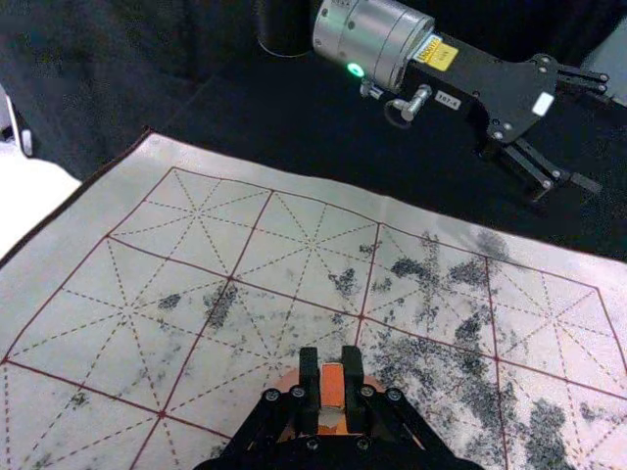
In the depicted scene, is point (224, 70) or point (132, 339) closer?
point (132, 339)

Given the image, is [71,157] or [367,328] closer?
[367,328]

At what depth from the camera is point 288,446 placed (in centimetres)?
10.7

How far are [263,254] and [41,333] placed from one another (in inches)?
5.95

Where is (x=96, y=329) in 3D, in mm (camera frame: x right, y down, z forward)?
(-135, 59, 240)

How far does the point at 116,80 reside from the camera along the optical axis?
816 millimetres

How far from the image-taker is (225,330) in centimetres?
25.3

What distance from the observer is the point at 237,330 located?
10.03 inches

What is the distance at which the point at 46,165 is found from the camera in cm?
115.9

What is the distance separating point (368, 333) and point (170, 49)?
719mm

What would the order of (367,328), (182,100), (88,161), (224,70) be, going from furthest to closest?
1. (88,161)
2. (182,100)
3. (224,70)
4. (367,328)

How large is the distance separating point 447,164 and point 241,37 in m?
0.495

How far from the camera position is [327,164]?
0.391 m

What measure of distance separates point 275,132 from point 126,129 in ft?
2.104

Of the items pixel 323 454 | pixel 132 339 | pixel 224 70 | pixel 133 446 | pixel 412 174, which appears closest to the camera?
pixel 323 454

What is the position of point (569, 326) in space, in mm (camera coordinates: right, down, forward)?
(202, 71, 299)

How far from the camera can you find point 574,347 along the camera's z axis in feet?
0.940

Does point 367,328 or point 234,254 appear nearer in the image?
point 367,328

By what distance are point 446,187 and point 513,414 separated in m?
0.225

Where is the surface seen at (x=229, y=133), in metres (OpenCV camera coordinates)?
(-0.085, -0.107, 0.404)

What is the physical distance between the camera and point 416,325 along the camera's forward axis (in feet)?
0.914

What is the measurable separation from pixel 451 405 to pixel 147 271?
0.223 meters

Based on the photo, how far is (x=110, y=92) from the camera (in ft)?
2.759
